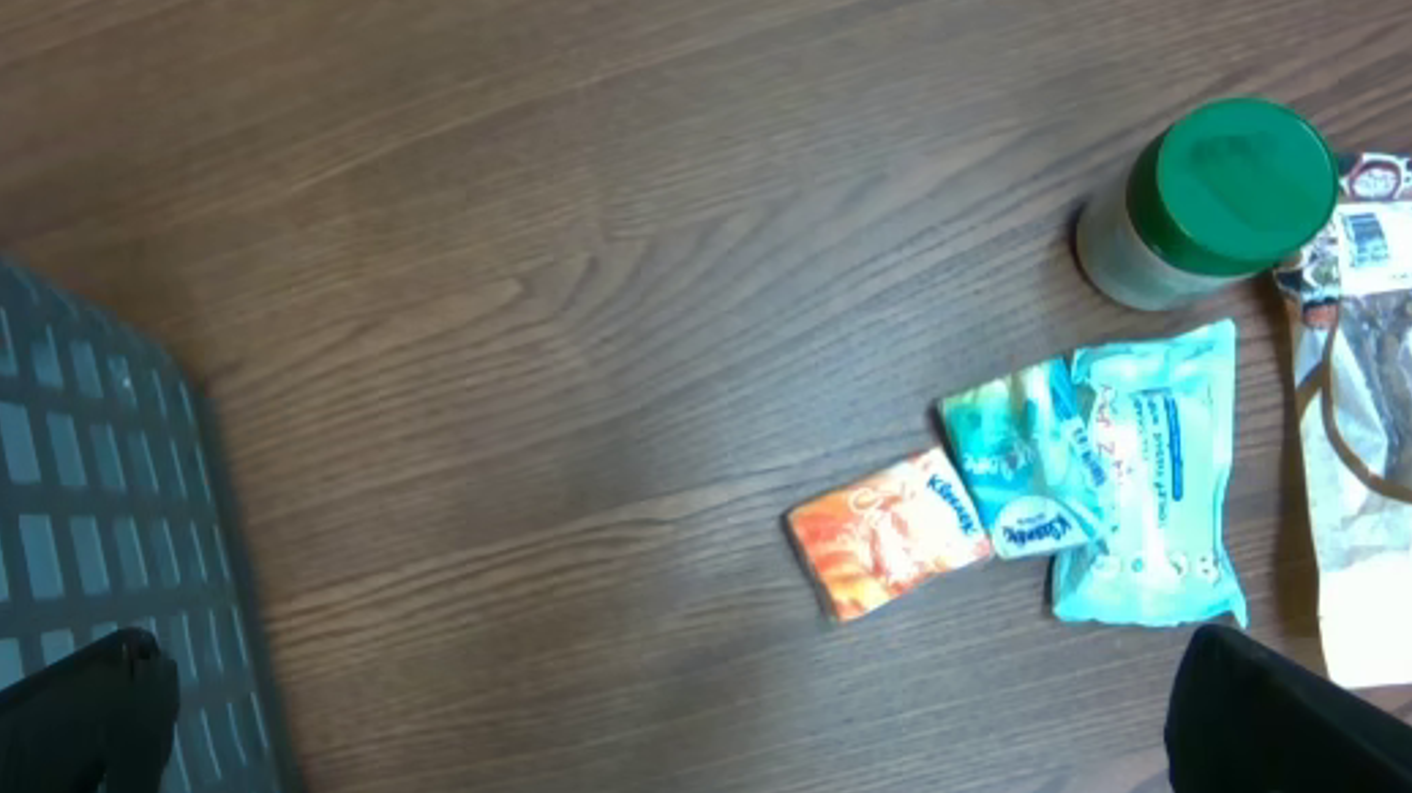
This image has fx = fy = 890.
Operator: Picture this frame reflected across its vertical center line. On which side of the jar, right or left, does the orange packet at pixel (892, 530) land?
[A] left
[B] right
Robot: B
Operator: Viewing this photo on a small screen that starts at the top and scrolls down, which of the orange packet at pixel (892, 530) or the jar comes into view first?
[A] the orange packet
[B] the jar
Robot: B
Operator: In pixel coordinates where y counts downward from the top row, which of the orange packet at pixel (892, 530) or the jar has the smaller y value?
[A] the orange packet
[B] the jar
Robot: B
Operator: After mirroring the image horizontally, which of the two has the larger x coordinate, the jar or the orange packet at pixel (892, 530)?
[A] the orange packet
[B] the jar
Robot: A
